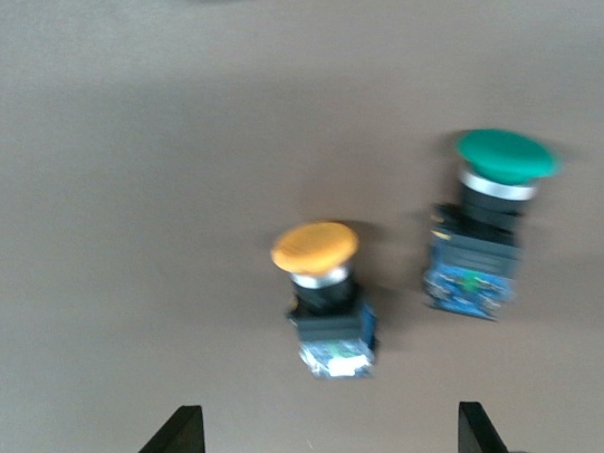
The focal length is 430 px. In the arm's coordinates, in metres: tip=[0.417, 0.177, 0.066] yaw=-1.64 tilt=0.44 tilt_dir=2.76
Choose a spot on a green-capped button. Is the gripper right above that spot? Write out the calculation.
Green-capped button: at (505, 156)
Going straight down, the gripper lands at: (353, 330)
Offset right in the image ~ 0.058 m
Offset up in the image ~ 0.086 m
Image right, in the arm's axes = (cos(yaw), sin(yaw)) = (cos(-1.64), sin(-1.64)) = (-0.069, -0.998)
Image up, in the arm's axes = (-sin(yaw), cos(yaw)) = (0.998, -0.069)
Move = offset right * image right + offset up * image up = 0.058 * (-0.069, -0.998) + 0.086 * (0.998, -0.069) = (0.082, -0.064) m
Goal = tip + move = (0.417, 0.177) + (0.082, -0.064) = (0.499, 0.113) m
Length of the move = sqrt(0.082**2 + (-0.064)**2) = 0.104 m
Lined up (within 0.02 m)? 0.104 >= 0.02, so no
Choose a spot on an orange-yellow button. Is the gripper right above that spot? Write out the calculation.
Orange-yellow button: at (314, 248)
Going straight down, the gripper lands at: (353, 330)
Offset right in the image ~ -0.018 m
Offset up in the image ~ 0.042 m
Image right, in the arm's axes = (cos(yaw), sin(yaw)) = (cos(-1.64), sin(-1.64)) = (-0.069, -0.998)
Image up, in the arm's axes = (-sin(yaw), cos(yaw)) = (0.998, -0.069)
Move = offset right * image right + offset up * image up = -0.018 * (-0.069, -0.998) + 0.042 * (0.998, -0.069) = (0.043, 0.015) m
Goal = tip + move = (0.417, 0.177) + (0.043, 0.015) = (0.460, 0.192) m
Length of the move = sqrt(0.043**2 + 0.015**2) = 0.046 m
Lined up (within 0.02 m)? 0.046 >= 0.02, so no
